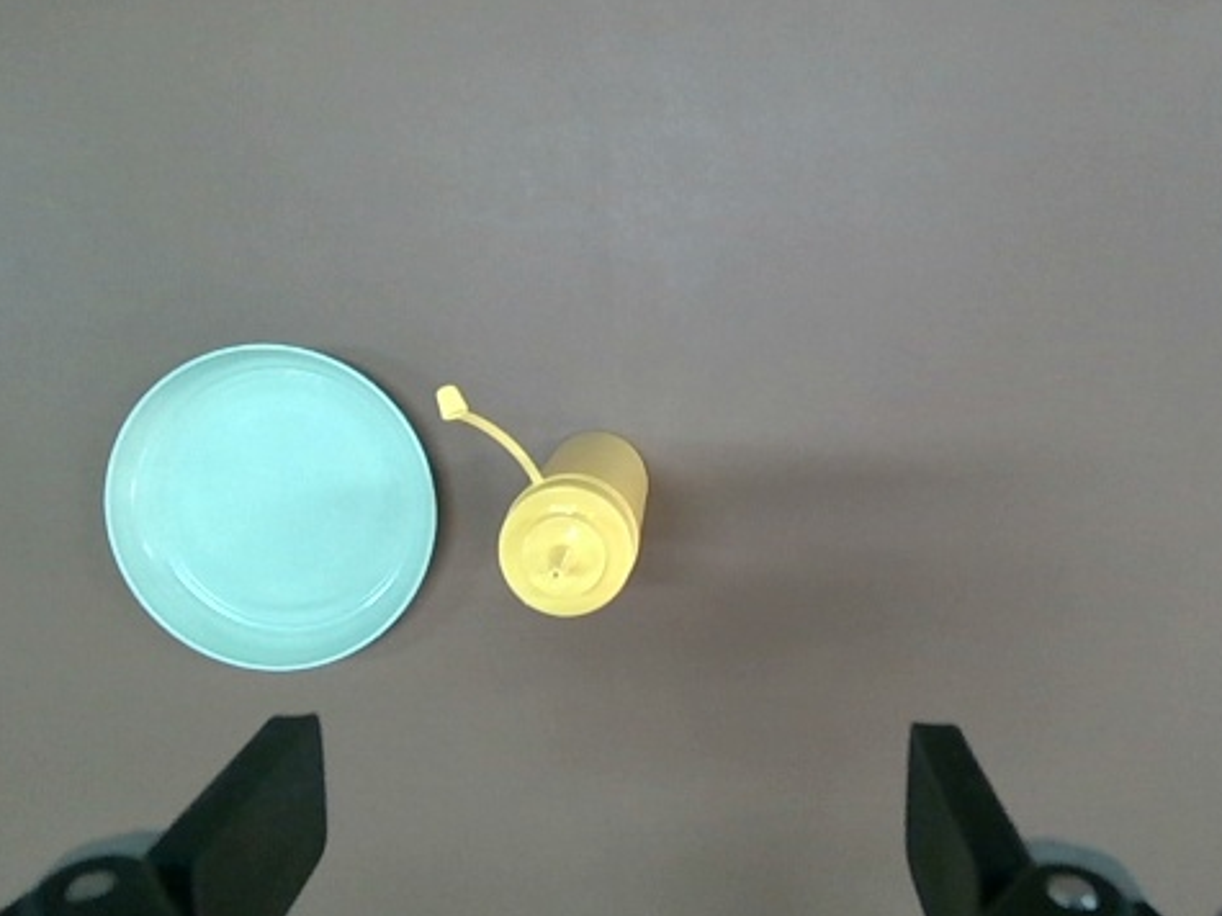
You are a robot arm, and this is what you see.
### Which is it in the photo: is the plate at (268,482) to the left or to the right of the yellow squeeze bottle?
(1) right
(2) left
2

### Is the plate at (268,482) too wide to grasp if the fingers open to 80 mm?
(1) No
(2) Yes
2

